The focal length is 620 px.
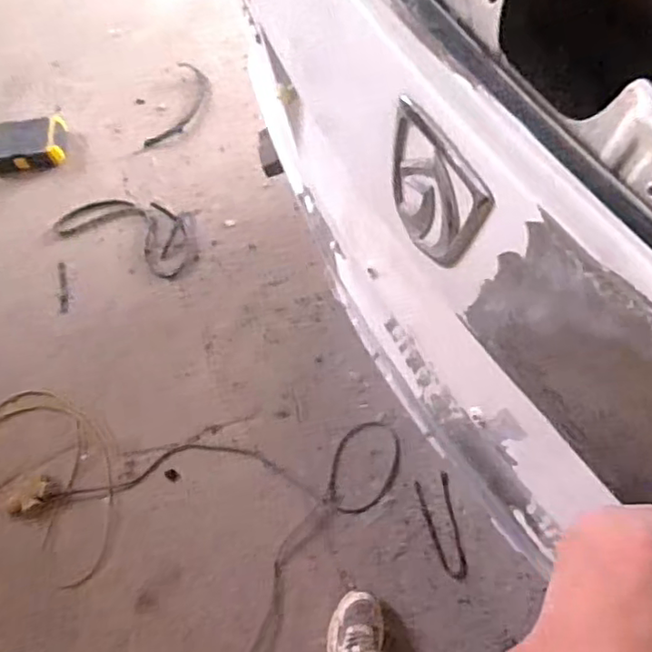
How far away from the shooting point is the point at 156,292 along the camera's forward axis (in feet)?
5.717

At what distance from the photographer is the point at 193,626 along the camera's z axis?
137.3cm

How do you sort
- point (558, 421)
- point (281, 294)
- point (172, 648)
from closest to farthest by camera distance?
point (558, 421) < point (172, 648) < point (281, 294)

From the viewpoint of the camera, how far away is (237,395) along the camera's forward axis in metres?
1.568

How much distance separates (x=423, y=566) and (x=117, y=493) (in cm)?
75.9

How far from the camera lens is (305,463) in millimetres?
1497

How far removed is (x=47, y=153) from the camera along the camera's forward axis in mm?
1928

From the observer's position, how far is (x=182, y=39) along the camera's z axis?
207.4 centimetres

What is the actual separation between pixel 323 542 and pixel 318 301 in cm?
59.6

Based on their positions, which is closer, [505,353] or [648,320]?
[648,320]

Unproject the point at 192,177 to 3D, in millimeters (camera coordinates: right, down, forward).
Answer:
(-406, -453, 1878)

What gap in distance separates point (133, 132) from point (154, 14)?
1.629ft

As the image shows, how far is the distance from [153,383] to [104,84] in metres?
1.078

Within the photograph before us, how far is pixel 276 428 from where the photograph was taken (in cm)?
152.8

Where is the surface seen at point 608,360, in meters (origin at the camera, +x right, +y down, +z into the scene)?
(0.171, 0.021, 0.371)

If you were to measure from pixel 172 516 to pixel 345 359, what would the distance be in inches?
22.24

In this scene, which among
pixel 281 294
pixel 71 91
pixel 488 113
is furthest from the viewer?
pixel 71 91

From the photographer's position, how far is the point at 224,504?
1.474 m

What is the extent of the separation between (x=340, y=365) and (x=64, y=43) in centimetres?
157.6

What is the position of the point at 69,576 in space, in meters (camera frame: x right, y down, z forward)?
(-0.610, 0.595, 1.464)

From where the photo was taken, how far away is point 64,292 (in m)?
1.785

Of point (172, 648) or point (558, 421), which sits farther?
point (172, 648)

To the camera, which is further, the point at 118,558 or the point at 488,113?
the point at 118,558
